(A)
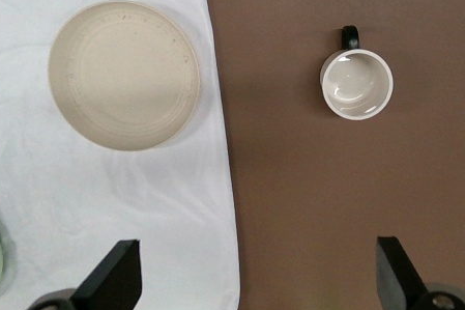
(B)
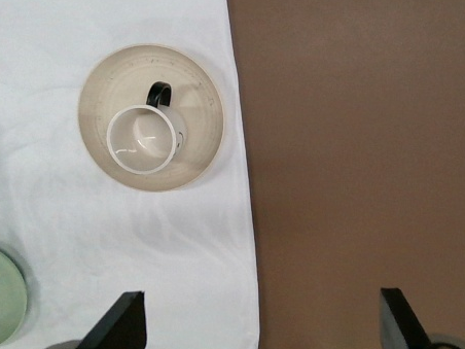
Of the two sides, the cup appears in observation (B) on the left.
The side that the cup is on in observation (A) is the right.
